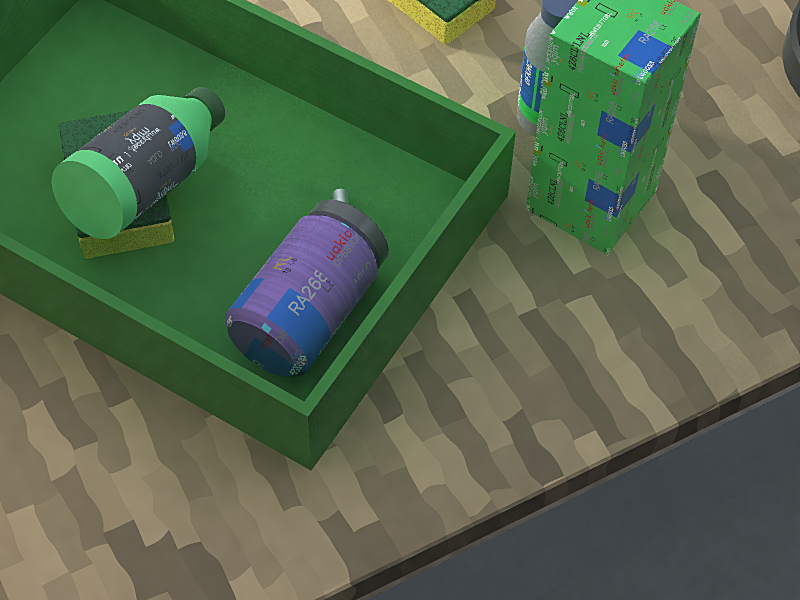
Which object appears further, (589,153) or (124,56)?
(124,56)

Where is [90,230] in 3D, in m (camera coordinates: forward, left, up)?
(1.117, 0.205, 0.046)

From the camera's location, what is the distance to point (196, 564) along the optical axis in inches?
41.75

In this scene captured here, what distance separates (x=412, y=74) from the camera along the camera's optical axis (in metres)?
1.274

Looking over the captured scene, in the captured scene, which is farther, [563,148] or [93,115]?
[93,115]

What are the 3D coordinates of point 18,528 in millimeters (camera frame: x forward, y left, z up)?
(1071, 243, -145)

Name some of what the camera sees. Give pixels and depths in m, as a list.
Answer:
- jar (307,288): 1.092 m

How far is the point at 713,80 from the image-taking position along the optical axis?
1.275m

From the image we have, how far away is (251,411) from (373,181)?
0.734 feet

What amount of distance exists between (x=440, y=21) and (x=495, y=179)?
0.170 m

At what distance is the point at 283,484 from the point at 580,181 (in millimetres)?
286

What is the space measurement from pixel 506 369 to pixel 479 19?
1.013 feet

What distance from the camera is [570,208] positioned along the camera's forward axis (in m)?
1.174

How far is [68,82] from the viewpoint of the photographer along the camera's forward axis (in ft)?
4.134

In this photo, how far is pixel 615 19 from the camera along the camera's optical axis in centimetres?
105.3

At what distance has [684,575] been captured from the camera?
49.4cm

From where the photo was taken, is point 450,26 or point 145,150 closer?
point 145,150

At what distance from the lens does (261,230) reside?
1192 millimetres
